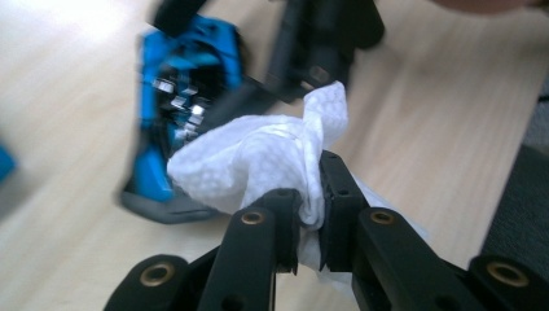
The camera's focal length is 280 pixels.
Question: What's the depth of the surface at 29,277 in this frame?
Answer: Relative to the camera, the surface at 29,277 sits at a depth of 0.154 meters.

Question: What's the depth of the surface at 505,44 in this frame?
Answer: Relative to the camera, the surface at 505,44 sits at a depth of 0.211 meters.

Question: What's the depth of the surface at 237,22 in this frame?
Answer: Relative to the camera, the surface at 237,22 sits at a depth of 0.221 meters.

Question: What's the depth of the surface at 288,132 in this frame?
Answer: Relative to the camera, the surface at 288,132 sits at a depth of 0.089 meters.

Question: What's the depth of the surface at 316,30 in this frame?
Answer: Relative to the camera, the surface at 316,30 sits at a depth of 0.127 meters.

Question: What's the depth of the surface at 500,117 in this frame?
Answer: Relative to the camera, the surface at 500,117 sits at a depth of 0.188 meters.

